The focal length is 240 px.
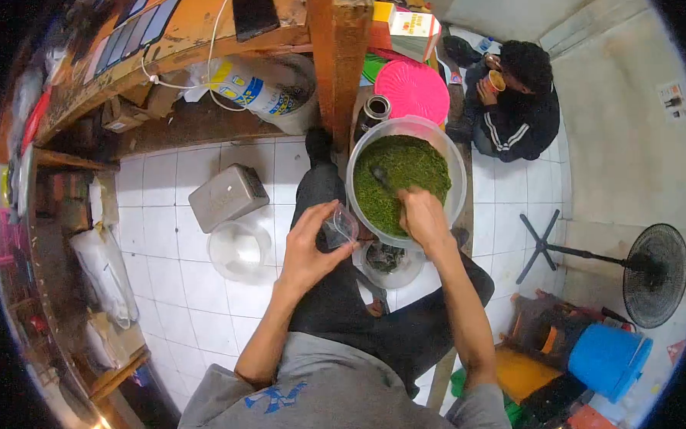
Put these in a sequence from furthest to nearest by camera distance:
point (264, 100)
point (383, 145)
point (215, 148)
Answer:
point (215, 148) > point (264, 100) > point (383, 145)

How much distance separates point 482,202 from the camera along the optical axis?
116.6 centimetres

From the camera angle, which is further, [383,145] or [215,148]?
[215,148]

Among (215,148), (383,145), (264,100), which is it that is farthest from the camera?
(215,148)

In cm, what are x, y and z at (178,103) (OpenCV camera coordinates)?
(-81.4, -53.1, 85.4)

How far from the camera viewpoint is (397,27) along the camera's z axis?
0.50m

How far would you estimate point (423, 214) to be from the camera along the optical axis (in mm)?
377

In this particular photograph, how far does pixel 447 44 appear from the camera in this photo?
1.07 metres

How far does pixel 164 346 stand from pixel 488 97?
7.362ft

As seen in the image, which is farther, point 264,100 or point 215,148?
point 215,148

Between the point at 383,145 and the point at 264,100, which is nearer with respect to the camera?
the point at 383,145

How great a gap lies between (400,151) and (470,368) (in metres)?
0.48

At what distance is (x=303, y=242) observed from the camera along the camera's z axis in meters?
0.33

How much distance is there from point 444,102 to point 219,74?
643 millimetres

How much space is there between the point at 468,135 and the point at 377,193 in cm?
91.1

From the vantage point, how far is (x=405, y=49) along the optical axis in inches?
22.21

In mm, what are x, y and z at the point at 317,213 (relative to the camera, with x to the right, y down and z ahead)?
(-38, -2, 360)

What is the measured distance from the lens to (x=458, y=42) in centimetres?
102.7

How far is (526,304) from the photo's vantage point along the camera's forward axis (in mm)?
1241

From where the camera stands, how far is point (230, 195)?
2.826ft

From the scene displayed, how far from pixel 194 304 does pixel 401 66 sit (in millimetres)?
1455

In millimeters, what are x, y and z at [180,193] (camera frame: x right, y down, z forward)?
(-882, -108, 1052)

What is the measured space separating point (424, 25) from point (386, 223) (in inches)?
21.85
